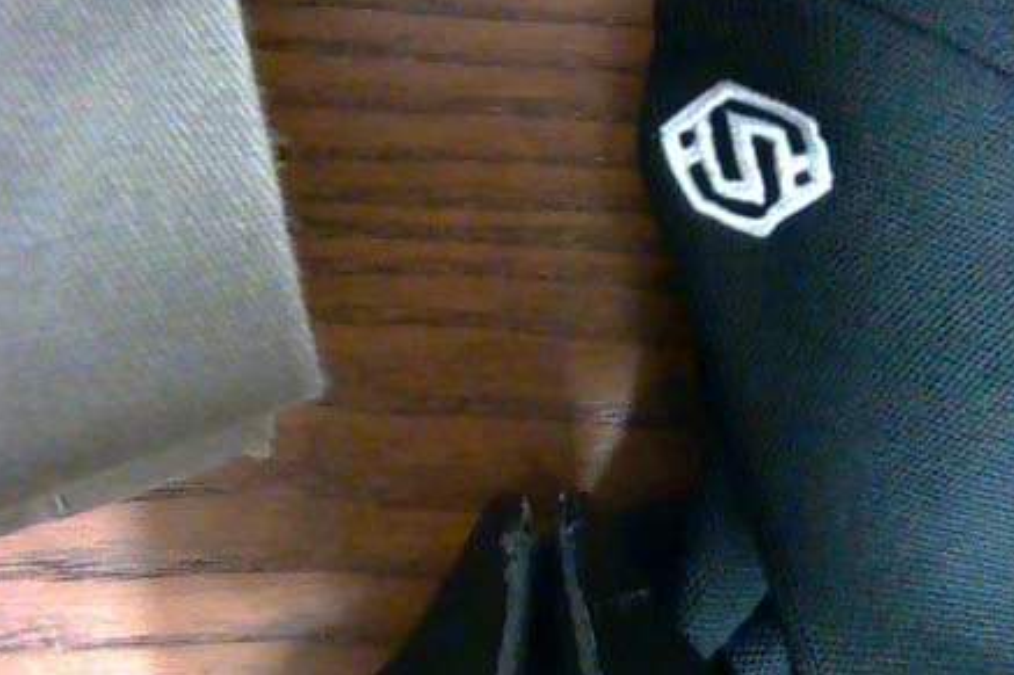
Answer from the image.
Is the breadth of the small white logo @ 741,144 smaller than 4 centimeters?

Yes.

